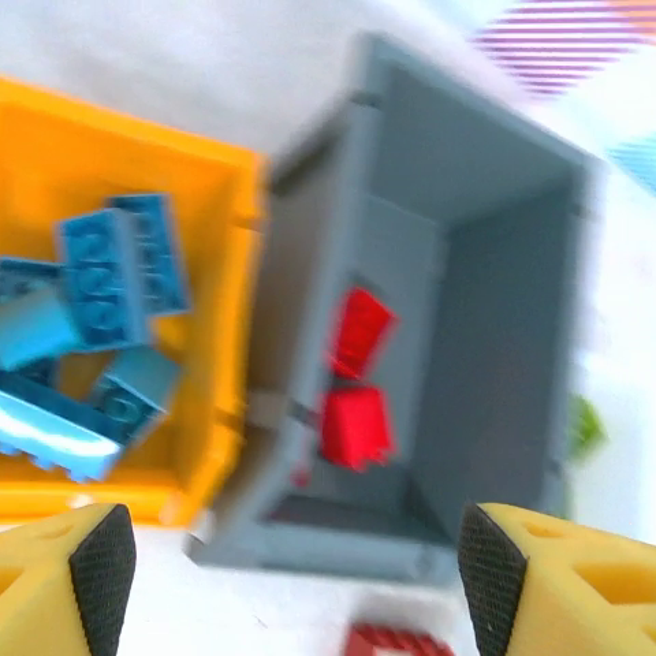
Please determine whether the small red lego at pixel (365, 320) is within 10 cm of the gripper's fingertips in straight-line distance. no
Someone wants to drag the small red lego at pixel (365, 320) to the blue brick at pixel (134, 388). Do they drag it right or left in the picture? left
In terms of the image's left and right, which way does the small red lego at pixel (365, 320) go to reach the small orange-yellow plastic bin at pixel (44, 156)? left
